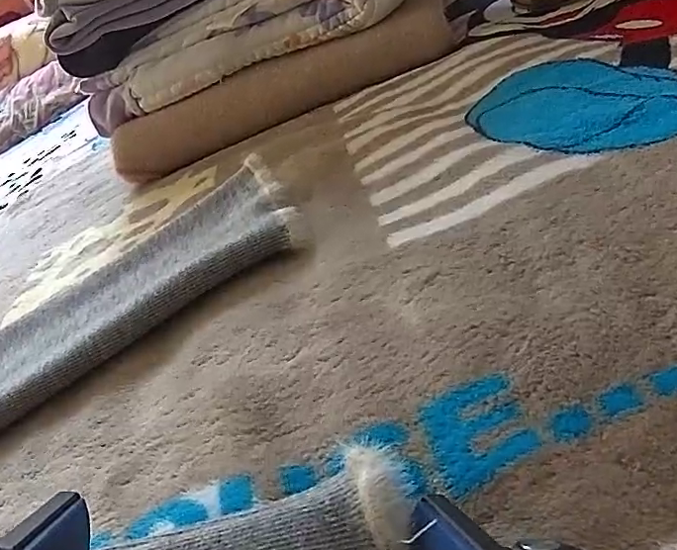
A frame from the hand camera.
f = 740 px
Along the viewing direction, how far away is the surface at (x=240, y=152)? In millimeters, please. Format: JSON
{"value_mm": 451}
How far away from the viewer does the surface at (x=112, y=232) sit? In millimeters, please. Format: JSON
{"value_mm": 444}
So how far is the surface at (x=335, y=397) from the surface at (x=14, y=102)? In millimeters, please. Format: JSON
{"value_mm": 1281}
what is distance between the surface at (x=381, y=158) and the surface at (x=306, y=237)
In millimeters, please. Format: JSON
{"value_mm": 59}
